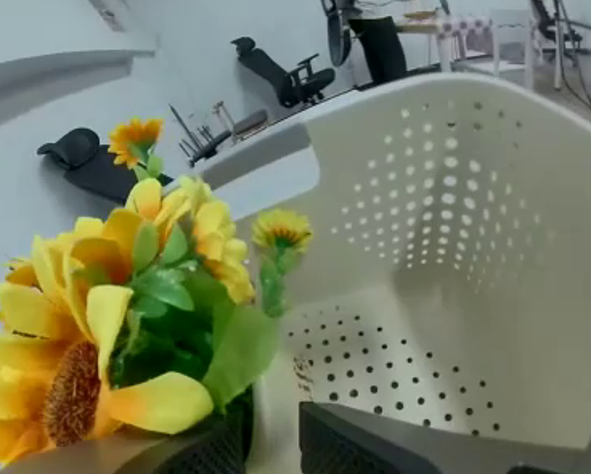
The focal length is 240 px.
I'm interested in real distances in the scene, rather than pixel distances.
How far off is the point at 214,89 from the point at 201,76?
18.1 centimetres

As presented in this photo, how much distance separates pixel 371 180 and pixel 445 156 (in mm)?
39

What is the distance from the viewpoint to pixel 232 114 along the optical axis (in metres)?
2.474

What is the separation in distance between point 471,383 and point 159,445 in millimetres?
157

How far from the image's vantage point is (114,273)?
0.082 m

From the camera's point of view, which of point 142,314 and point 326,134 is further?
point 326,134

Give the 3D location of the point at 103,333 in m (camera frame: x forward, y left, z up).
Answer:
(0.060, 0.063, -0.029)

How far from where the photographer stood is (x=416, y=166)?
0.120 m

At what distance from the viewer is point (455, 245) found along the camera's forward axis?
142 mm

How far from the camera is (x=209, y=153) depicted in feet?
3.776

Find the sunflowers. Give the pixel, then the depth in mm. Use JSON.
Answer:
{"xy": [108, 339], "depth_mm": 59}

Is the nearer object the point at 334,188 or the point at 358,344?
the point at 334,188

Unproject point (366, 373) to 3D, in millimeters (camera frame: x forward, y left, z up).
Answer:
(136, -48, -85)

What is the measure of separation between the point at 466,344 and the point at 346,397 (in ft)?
0.271

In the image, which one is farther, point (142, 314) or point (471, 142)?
point (471, 142)

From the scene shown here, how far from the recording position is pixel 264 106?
2516 millimetres

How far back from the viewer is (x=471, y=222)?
0.123 metres

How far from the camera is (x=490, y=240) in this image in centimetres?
11.4
